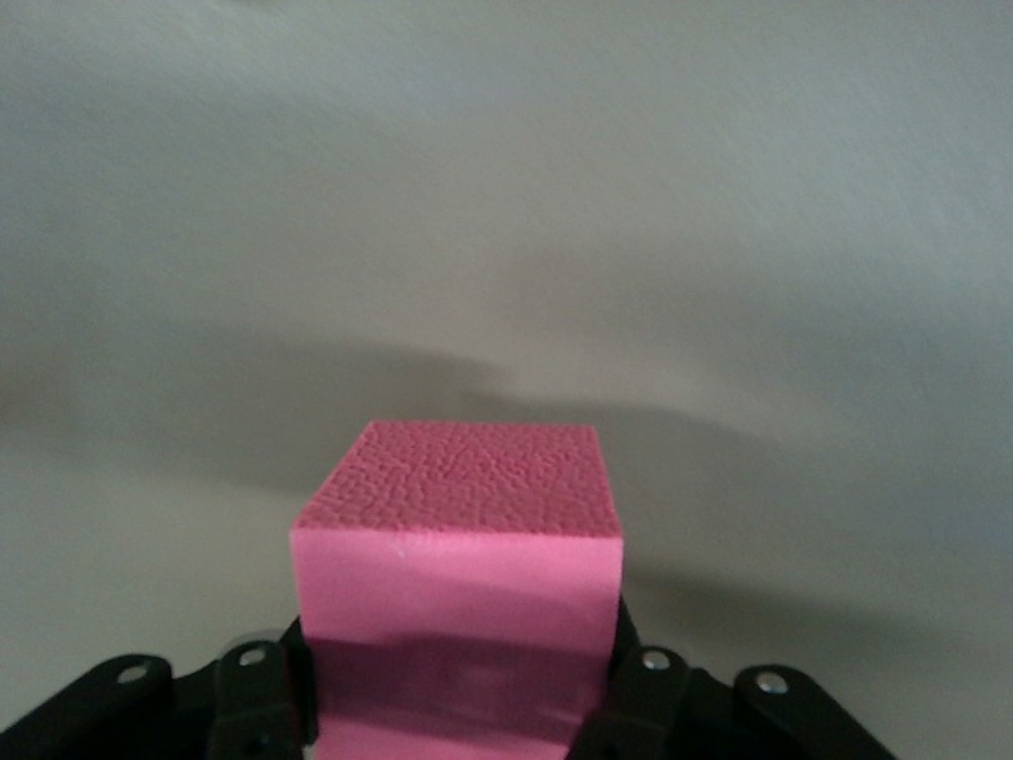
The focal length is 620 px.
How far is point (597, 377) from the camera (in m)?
0.219
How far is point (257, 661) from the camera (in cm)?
11.2
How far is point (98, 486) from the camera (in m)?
0.248
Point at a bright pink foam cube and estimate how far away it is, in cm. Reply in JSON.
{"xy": [459, 545], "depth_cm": 10.6}
